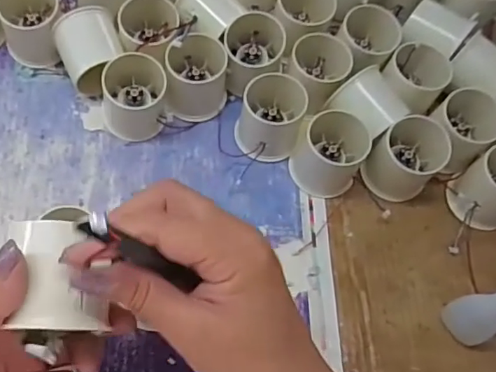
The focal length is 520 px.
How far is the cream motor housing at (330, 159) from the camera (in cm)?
42.9
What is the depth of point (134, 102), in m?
0.41
